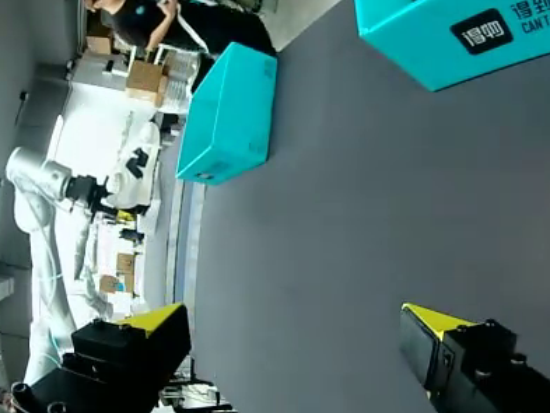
1. Quick one: depth of pixel (x=122, y=255)?
[A] 268.5 cm
[B] 407.0 cm
B
2. I need to know if pixel (x=156, y=297) is closer than 100 cm to the camera.
[A] No
[B] Yes
A
3. Relative to the camera, is pixel (x=212, y=90) nearer than pixel (x=84, y=168)?
[A] Yes
[B] No
A
4. By how much does the camera's distance to pixel (x=202, y=370) exceed its distance to pixel (x=370, y=100)?
[A] 88.3 cm
[B] 49.5 cm
B
5. How much distance separates the camera from pixel (x=108, y=333)?
[A] 29.7 cm
[B] 14.6 cm
[C] 7.2 cm
[D] 3.5 cm
C
6. What distance is there between pixel (x=202, y=370) and pixel (x=156, y=297)?
[A] 107.3 cm
[B] 200.7 cm
A
